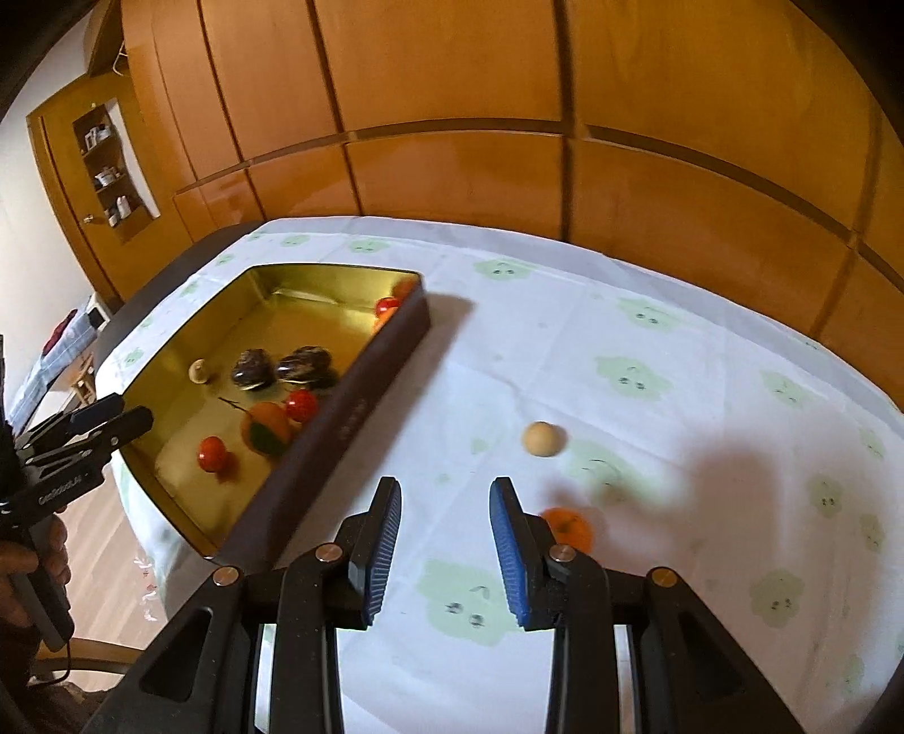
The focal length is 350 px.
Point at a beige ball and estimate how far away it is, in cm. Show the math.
Pixel: (543, 438)
Edges: (539, 457), (549, 423)
Span in pixels = √((549 - 539)² + (457 - 423)²) = 35 px
Actual span ≈ 2.3 cm
Distance from the camera = focal length · actual span / span in pixels = 350 · 2.3 / 35 = 23.0 cm
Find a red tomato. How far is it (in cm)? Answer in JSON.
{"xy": [212, 453], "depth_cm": 23.6}
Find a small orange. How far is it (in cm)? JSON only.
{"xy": [568, 528], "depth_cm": 16.8}
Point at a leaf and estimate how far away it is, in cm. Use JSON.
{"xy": [266, 429], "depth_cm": 22.9}
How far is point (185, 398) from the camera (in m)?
0.316
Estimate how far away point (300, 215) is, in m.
0.669
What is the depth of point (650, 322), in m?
0.302
